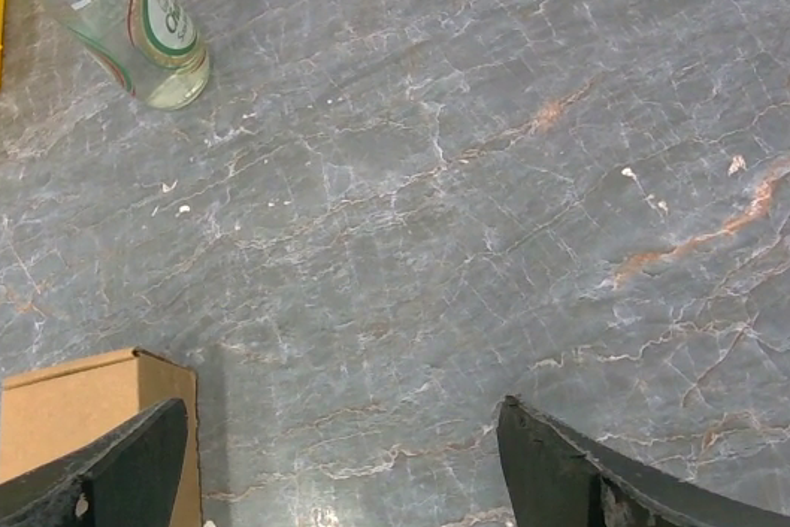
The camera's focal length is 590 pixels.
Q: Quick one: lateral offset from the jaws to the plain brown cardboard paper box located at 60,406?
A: 14.8 cm to the left
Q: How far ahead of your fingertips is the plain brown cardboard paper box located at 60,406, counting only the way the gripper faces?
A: 9.0 cm
